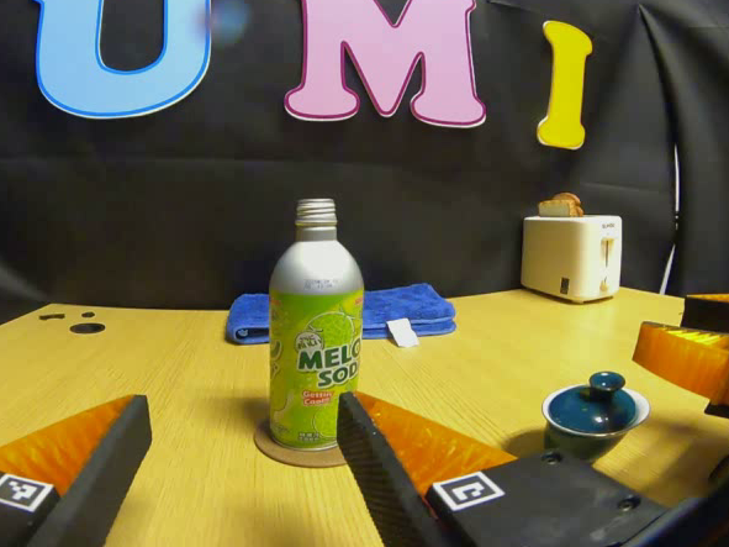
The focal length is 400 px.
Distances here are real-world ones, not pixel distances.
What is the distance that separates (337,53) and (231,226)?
13.55 inches

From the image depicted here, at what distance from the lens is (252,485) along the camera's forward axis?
209mm

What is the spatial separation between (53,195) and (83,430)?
0.545 metres

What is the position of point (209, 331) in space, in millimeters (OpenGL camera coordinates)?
(-210, -97, -514)

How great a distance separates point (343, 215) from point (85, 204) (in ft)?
1.326

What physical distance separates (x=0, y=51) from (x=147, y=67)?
0.277 metres

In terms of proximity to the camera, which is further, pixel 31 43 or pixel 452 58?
pixel 452 58

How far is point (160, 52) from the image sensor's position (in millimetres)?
417

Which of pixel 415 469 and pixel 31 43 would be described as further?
pixel 31 43

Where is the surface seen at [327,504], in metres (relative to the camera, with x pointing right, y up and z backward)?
(-0.008, -0.155, -0.198)

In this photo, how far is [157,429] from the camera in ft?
0.846

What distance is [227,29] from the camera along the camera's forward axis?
1.454ft

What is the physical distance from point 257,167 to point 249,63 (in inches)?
7.03

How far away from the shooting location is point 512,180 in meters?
0.706

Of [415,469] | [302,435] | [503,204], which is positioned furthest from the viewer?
[503,204]

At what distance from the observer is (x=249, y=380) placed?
1.237 ft

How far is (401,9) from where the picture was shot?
0.516 m

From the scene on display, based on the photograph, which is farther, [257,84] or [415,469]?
[257,84]

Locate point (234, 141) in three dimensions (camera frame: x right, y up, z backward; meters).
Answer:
(-0.180, 0.215, -0.513)

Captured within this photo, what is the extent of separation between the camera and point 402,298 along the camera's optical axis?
2.075 feet

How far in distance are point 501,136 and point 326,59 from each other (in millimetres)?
356

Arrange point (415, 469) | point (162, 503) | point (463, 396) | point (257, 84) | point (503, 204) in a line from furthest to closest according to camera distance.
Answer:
1. point (503, 204)
2. point (257, 84)
3. point (463, 396)
4. point (162, 503)
5. point (415, 469)

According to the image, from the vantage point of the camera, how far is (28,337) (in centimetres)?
38.9
